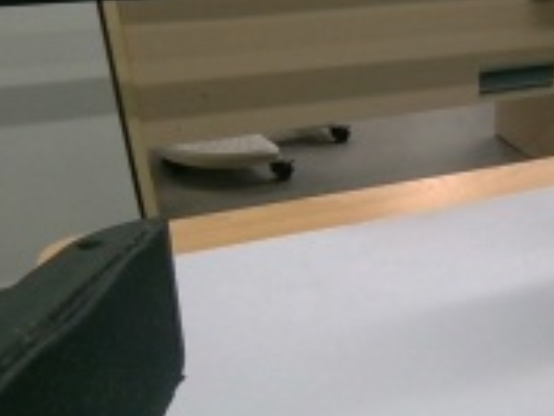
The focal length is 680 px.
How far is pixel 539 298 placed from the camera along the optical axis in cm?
36.6

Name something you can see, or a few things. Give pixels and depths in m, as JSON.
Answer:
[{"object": "wooden desk", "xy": [392, 26], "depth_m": 1.504}]

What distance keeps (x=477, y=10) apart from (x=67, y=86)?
34.72 inches

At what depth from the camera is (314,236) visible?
18.18 inches

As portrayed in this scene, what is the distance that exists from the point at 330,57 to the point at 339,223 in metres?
1.055

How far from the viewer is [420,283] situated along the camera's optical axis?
0.397 m

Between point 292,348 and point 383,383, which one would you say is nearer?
point 383,383

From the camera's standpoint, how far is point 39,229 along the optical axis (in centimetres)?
151.3

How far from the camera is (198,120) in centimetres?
153.1

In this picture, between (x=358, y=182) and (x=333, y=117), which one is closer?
(x=333, y=117)

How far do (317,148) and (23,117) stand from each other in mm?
1094

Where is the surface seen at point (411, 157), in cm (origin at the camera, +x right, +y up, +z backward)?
(43.8, 16.4, -218.4)

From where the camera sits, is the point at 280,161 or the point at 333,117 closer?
the point at 333,117

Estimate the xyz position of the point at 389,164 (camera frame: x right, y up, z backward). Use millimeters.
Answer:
(362, 141, -2165)

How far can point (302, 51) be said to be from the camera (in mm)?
1499

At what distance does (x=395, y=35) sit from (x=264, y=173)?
77.6cm

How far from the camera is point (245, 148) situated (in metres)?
2.081

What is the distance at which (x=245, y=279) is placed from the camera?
422 millimetres
